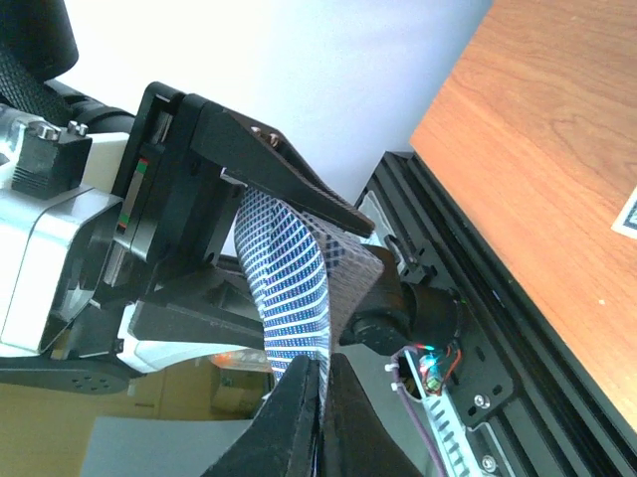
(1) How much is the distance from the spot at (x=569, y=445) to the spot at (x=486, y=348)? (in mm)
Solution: 94 mm or so.
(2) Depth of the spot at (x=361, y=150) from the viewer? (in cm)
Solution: Close to 61.2 cm.
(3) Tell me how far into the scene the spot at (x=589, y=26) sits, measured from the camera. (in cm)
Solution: The depth is 33.3 cm.
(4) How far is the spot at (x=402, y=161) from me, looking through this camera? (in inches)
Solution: Estimated at 23.8 in.
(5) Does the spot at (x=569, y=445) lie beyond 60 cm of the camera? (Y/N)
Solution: N
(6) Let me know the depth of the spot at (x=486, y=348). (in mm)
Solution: 349 mm, roughly.
